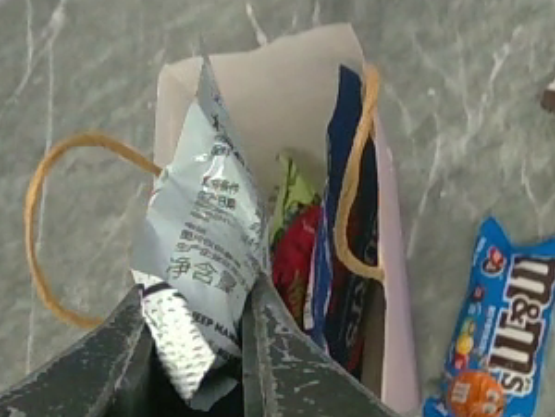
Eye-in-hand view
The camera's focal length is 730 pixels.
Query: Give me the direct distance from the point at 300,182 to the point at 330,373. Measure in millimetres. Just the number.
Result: 327
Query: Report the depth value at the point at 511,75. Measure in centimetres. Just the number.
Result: 47.4
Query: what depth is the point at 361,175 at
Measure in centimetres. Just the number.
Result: 27.0
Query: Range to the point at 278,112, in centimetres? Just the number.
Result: 35.9
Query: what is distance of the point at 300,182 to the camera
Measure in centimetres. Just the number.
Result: 41.6
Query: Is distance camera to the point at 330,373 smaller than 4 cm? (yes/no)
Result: No
